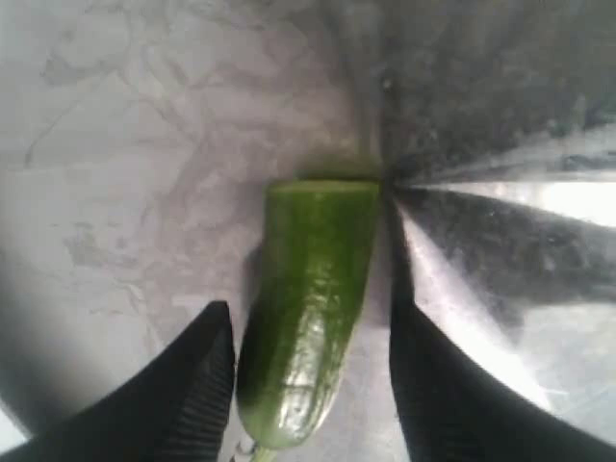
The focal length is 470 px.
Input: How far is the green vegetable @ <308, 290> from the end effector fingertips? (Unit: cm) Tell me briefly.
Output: roughly 2.6 cm
